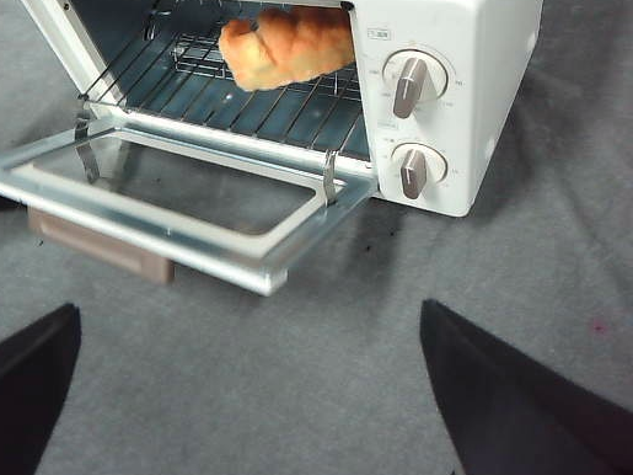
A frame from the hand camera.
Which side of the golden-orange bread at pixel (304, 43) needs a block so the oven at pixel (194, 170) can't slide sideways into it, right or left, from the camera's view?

left

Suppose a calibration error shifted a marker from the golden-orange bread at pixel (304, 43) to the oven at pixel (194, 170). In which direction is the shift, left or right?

left

